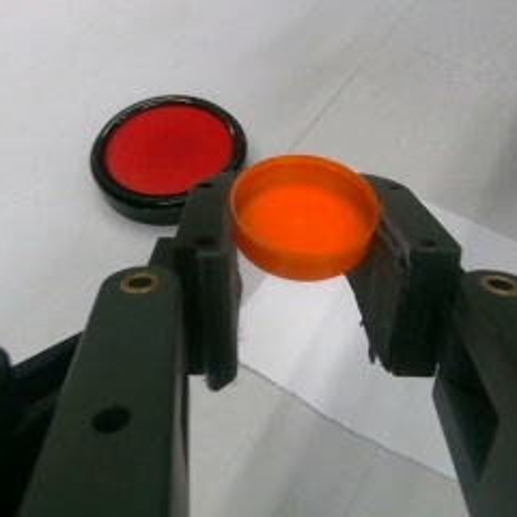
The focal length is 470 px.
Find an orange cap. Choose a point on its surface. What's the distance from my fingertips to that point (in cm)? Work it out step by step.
Where the fingertips would meet: pixel (283, 238), depth ≈ 10.8 cm
Orange cap: pixel (304, 210), depth ≈ 7.7 cm
Ahead = object depth − fingertip depth = 7.7 − 10.8 = -3.1 cm
Right of the fingertips ≈ 0.2 cm
Down from the fingertips ≈ -0.3 cm
Distance = √(ahead² + right² + down²) = √((-3.1)² + 0.2² + (-0.3)²) = 3.1 cm
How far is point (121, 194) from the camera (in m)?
0.194
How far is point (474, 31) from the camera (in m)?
0.277
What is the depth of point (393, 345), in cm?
7.5
